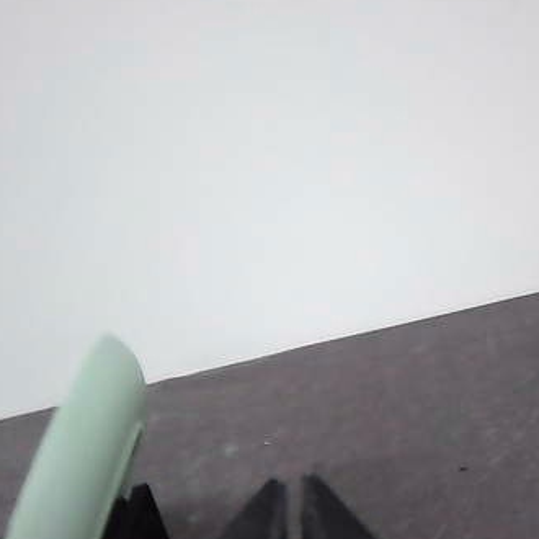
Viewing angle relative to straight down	76 deg
